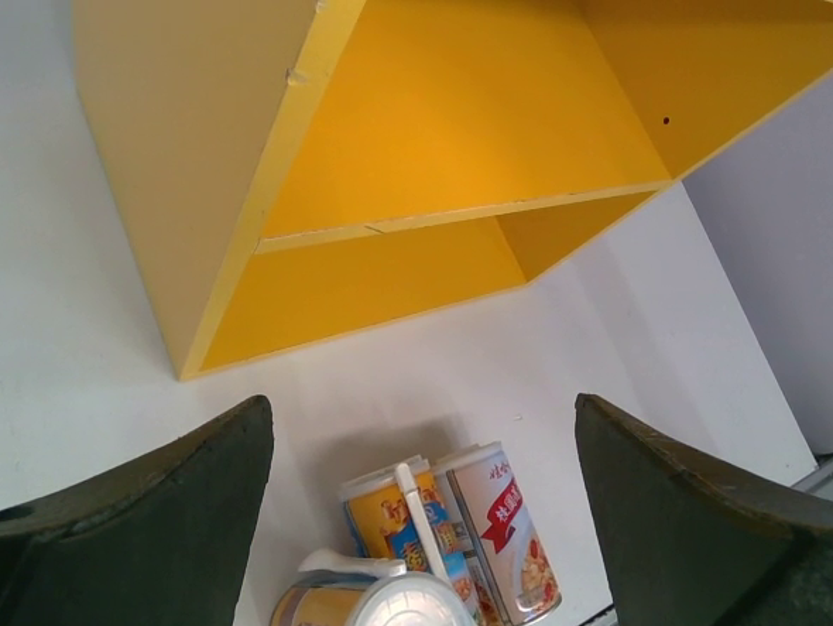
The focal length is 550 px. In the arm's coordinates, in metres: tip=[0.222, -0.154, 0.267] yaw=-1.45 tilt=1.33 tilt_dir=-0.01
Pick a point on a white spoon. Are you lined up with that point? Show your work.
White spoon: pixel (422, 524)
Where the gripper would land if lowered vertically: (239, 511)
Gap right in the picture ≈ 0.101 m
Gap up in the picture ≈ -0.009 m
Picture right, in the arm's axes = (cos(yaw), sin(yaw)) = (cos(-1.45), sin(-1.45)) = (0.121, -0.993)
Picture up, in the arm's axes = (-sin(yaw), cos(yaw)) = (0.993, 0.121)
Move = gap right × picture right + gap up × picture up = 0.101 × (0.121, -0.993) + (-0.009) × (0.993, 0.121) = (0.003, -0.101) m
Target = tip + move = (0.222, -0.154) + (0.003, -0.101) = (0.225, -0.255) m
Distance to move = √(0.003² + (-0.101)²) = 0.101 m
Lined up (within 0.02 m)? 0.101 ≥ 0.02, so no
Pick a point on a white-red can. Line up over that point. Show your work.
White-red can: pixel (504, 534)
Where the gripper would land if lowered vertically: (239, 511)
Gap right in the picture ≈ 0.168 m
Gap up in the picture ≈ -0.013 m
Picture right, in the arm's axes = (cos(yaw), sin(yaw)) = (cos(-1.45), sin(-1.45)) = (0.121, -0.993)
Picture up, in the arm's axes = (-sin(yaw), cos(yaw)) = (0.993, 0.121)
Move = gap right × picture right + gap up × picture up = 0.168 × (0.121, -0.993) + (-0.013) × (0.993, 0.121) = (0.007, -0.168) m
Target = tip + move = (0.222, -0.154) + (0.007, -0.168) = (0.229, -0.322) m
Distance to move = √(0.007² + (-0.168)²) = 0.168 m
Lined up before the move (within 0.02 m)? 0.168 ≥ 0.02, so no
